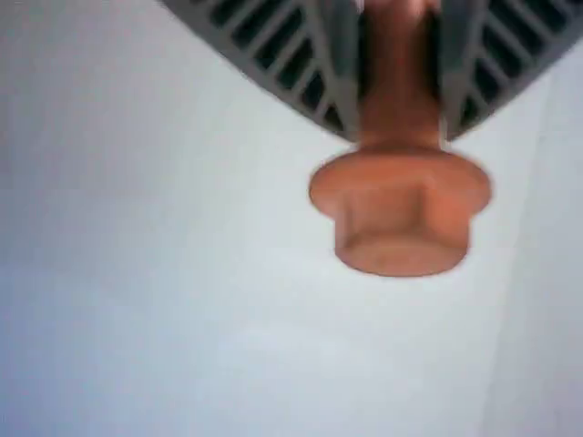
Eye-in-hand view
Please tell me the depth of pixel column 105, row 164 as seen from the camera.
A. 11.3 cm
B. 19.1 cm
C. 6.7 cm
B. 19.1 cm
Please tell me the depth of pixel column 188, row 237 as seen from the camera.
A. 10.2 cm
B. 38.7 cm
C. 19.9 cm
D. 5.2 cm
C. 19.9 cm
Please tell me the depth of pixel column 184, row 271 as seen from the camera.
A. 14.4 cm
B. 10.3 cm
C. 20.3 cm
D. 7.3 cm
C. 20.3 cm
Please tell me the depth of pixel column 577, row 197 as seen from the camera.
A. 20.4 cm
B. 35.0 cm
A. 20.4 cm
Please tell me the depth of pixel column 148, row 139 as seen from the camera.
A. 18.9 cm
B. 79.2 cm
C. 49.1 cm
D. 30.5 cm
A. 18.9 cm
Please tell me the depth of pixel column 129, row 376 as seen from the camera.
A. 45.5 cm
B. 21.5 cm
B. 21.5 cm
